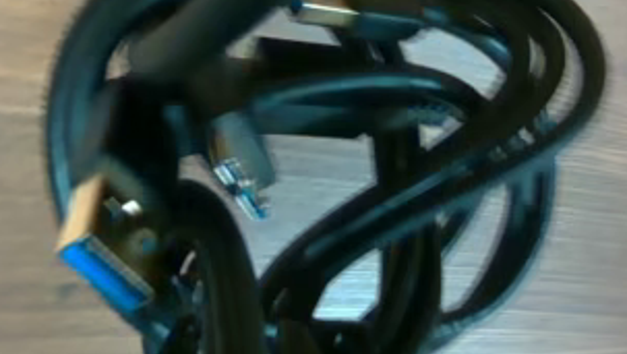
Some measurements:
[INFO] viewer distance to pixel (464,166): 13.1 cm.
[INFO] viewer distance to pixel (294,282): 13.3 cm.
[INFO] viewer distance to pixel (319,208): 28.3 cm.
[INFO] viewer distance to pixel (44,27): 19.6 cm.
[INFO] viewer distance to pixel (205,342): 8.4 cm.
